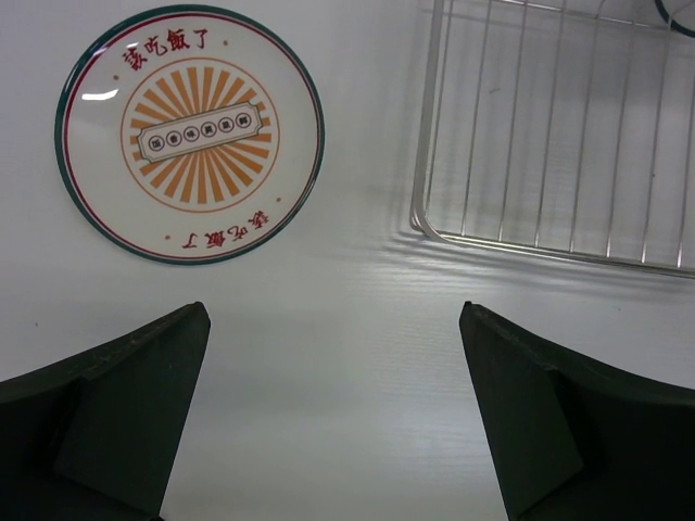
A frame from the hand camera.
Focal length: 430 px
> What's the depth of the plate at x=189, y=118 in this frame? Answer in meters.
0.335 m
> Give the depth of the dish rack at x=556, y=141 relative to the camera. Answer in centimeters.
35.8 cm
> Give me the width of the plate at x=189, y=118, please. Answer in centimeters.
20.2 cm
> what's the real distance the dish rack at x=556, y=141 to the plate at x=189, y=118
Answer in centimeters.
30.3 cm
